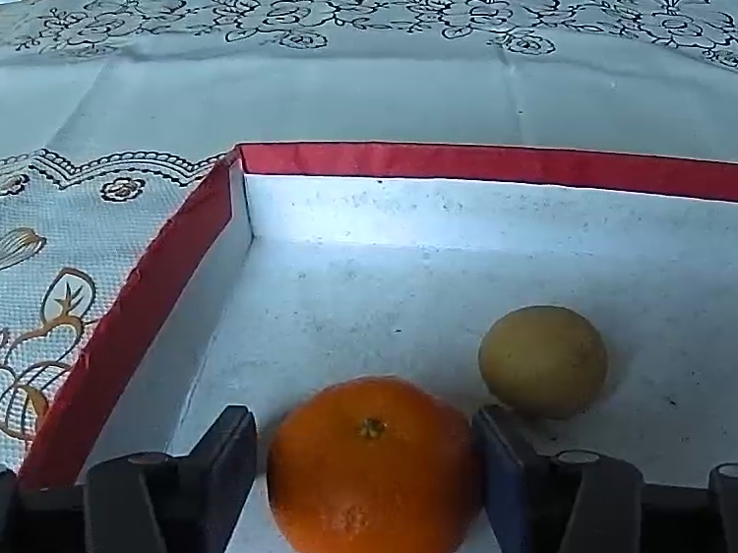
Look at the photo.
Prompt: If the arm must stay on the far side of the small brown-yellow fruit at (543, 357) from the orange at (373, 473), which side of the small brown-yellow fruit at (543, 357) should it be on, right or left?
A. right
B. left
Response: A

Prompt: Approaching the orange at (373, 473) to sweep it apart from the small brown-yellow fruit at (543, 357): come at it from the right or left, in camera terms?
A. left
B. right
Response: B

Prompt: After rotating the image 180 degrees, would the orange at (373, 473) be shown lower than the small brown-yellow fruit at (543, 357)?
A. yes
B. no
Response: B

